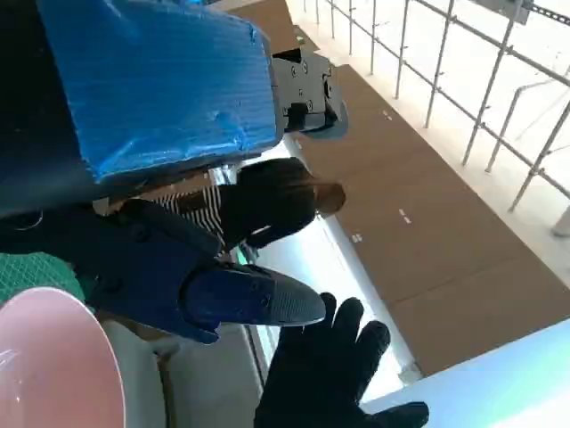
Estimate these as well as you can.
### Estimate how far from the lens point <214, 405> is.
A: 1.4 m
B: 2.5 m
A

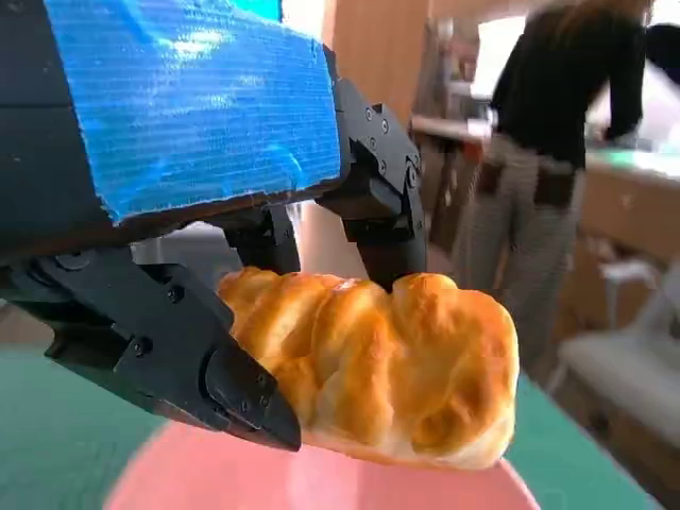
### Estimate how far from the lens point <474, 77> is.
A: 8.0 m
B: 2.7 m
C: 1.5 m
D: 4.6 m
B

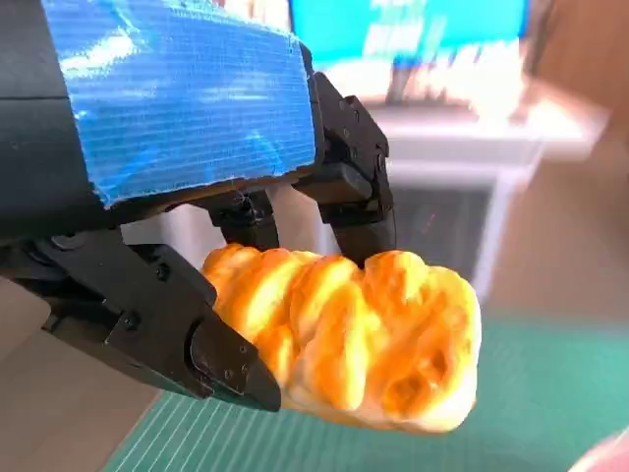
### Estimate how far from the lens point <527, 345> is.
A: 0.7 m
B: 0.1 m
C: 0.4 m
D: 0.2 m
C

